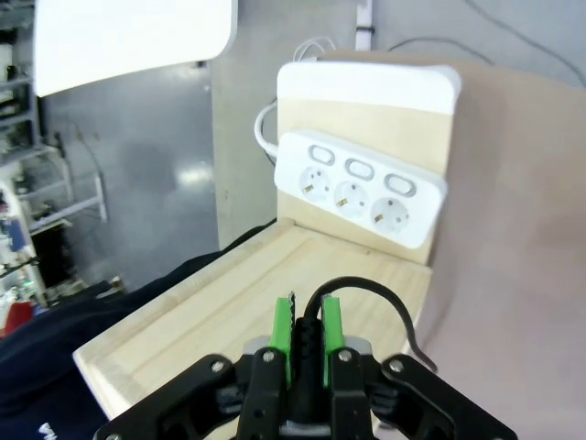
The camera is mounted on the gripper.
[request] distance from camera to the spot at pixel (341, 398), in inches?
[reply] 3.3 inches
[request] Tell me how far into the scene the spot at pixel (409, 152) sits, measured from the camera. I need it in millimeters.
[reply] 312 millimeters
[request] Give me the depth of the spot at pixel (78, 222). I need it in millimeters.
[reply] 3621 millimeters
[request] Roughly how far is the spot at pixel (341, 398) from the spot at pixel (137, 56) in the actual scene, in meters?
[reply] 0.711 meters
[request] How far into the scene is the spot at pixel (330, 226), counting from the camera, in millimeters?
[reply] 396 millimeters
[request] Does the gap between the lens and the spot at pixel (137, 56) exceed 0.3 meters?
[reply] yes
